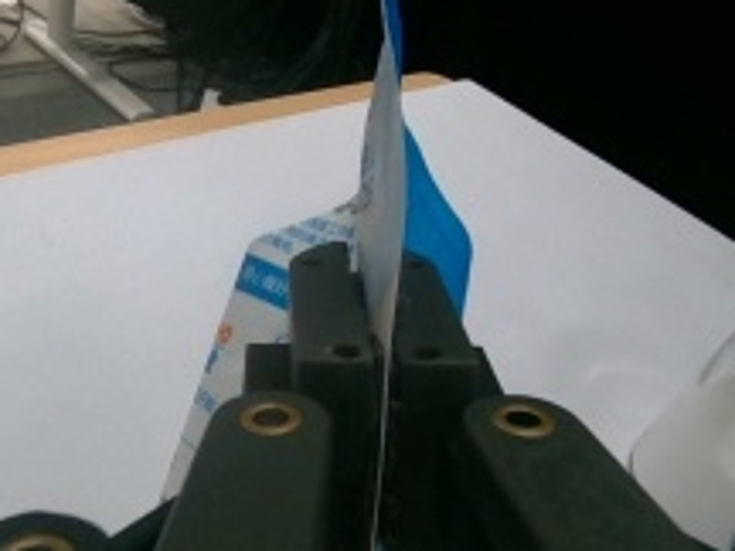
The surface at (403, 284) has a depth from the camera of 10.7 cm.
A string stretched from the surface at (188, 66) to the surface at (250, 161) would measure 171.9 cm.
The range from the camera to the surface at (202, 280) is 32.8 cm.
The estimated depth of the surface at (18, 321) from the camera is 27.2 cm.
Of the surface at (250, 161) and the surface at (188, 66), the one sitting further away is the surface at (188, 66).
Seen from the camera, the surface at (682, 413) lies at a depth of 30.0 cm.
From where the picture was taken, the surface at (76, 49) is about 185.5 cm away.
